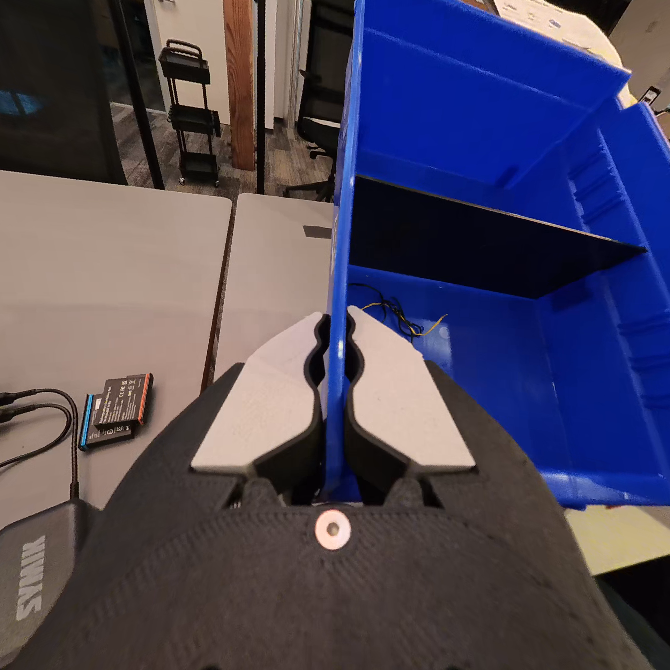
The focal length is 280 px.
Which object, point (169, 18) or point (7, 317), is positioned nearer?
point (7, 317)

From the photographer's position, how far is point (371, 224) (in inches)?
7.06

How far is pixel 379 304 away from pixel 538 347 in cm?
14.2

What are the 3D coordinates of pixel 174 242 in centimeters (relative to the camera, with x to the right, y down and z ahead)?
(-28.3, -16.4, 49.5)

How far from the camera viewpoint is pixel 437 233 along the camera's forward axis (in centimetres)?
18.4

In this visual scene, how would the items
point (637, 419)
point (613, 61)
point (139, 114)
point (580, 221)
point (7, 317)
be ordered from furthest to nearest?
point (139, 114), point (613, 61), point (7, 317), point (580, 221), point (637, 419)

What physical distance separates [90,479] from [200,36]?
13.888 ft

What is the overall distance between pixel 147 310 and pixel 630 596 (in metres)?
0.712

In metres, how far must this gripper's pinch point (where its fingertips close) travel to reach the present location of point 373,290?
0.084

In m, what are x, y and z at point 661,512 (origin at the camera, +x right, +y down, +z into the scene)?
(0.365, 0.198, 0.314)

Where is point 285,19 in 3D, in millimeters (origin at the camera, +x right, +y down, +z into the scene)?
(-515, -3271, 2913)

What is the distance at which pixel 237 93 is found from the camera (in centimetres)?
214.2

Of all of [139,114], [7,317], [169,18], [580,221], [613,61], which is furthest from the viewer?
[169,18]

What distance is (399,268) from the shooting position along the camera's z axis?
0.725 ft

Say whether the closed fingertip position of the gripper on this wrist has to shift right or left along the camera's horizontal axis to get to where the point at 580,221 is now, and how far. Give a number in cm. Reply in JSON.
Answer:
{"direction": "right", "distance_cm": 19.9}

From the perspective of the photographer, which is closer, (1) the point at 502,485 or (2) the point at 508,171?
(1) the point at 502,485

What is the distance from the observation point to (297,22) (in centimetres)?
295.7

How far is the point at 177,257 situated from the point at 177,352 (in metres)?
0.204

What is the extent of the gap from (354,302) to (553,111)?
23.6 centimetres

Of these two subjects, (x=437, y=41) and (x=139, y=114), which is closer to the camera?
(x=437, y=41)

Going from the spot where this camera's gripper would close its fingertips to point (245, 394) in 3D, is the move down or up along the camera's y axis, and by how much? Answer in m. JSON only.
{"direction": "down", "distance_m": 0.028}

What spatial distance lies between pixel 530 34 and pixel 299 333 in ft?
0.917

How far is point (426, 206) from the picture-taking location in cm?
16.4

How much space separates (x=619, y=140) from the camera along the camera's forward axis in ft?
0.697

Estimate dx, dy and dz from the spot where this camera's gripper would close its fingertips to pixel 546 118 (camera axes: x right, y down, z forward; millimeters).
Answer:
(181, -175, 98)

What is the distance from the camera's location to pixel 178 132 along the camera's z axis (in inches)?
74.81

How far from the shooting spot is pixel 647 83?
4692 millimetres
